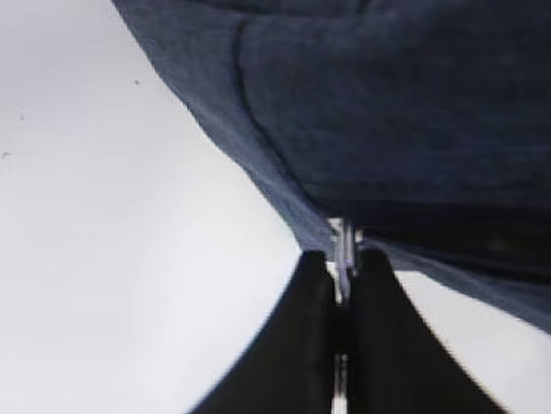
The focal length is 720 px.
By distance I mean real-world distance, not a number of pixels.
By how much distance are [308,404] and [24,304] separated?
18.9cm

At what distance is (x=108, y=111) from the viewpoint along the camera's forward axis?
0.247 meters

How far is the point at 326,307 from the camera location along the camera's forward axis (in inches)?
3.89

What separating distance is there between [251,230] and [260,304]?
0.028m

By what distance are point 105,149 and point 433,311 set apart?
14.7cm

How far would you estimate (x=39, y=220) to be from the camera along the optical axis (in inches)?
9.61

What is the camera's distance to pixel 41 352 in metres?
0.250

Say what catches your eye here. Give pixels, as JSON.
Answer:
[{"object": "lunch bag", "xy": [535, 74]}]

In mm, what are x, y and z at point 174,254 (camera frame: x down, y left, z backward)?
(16, 35, -261)

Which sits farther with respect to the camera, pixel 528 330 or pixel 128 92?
pixel 528 330

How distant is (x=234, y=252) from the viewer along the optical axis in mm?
268

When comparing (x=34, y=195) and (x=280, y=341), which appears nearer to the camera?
(x=280, y=341)

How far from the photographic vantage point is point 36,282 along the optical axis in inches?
9.71

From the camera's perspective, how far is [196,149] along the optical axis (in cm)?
25.9

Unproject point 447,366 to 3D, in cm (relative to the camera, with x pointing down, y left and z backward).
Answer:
(1.8, -2.0, -8.4)

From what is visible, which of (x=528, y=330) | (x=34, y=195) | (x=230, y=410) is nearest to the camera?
(x=230, y=410)

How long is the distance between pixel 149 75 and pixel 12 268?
76 millimetres

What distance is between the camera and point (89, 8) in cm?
24.0
